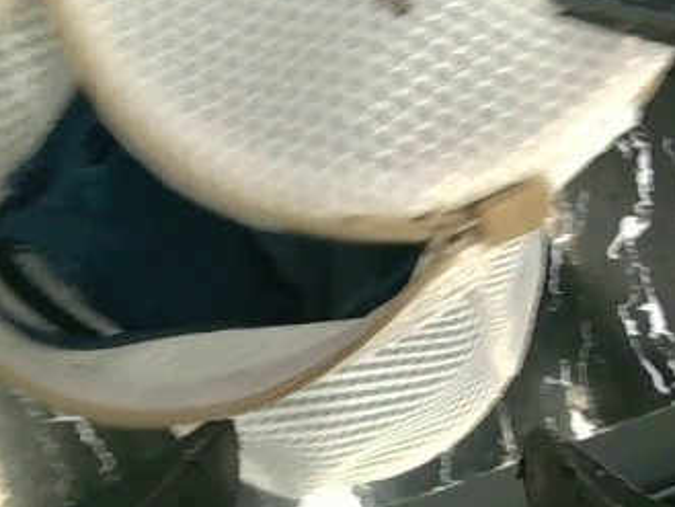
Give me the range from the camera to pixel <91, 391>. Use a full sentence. Pixel <91, 391> has a depth from the camera of 20.5 centimetres.
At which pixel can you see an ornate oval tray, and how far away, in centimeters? I don't see the ornate oval tray anywhere in the frame.
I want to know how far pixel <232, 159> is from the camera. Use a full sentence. In camera coordinates, pixel <232, 159> has a depth of 17.3 centimetres.
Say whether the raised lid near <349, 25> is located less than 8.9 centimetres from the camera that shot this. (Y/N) N
